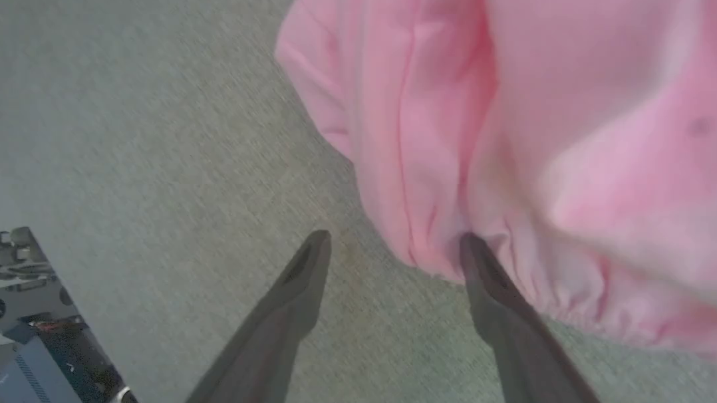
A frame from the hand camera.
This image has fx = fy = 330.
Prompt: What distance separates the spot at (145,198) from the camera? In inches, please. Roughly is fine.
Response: 6

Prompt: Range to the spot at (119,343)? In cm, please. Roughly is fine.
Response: 16

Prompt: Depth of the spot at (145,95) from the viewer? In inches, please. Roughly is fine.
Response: 6

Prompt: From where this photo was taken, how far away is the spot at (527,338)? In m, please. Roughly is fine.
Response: 0.07

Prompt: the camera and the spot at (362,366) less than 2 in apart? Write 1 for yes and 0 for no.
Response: 0

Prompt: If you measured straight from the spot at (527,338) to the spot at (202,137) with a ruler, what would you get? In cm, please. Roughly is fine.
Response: 15

